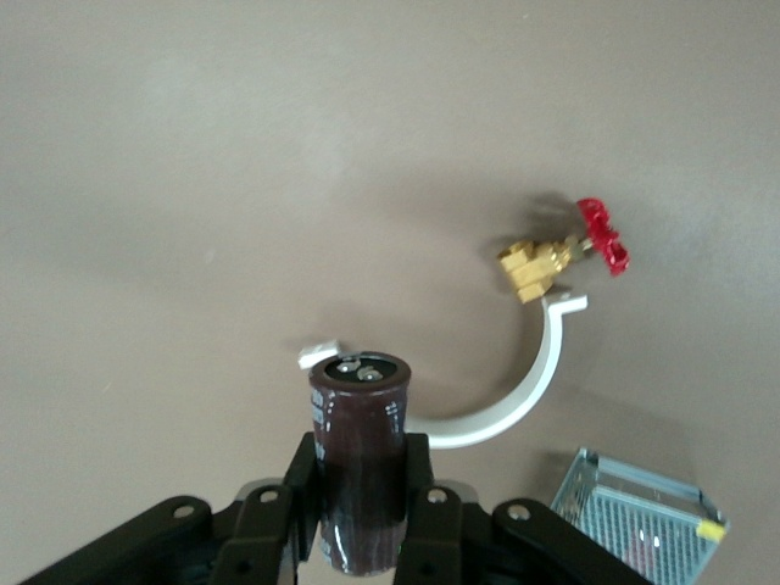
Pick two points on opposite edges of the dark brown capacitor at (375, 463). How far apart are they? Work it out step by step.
Actual span: about 2.5 cm
Endpoints: (318, 463), (406, 463)
Span in the image = 406 - 318 = 88 px
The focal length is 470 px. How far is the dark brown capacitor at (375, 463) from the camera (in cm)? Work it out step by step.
Distance = focal length * actual span / span in the image = 470 * 2.5 / 88 = 13.4 cm
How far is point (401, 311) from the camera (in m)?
0.340
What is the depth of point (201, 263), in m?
0.340
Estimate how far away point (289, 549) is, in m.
0.103
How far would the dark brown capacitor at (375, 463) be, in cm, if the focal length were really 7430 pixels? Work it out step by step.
Distance = focal length * actual span / span in the image = 7430 * 2.5 / 88 = 211.1 cm
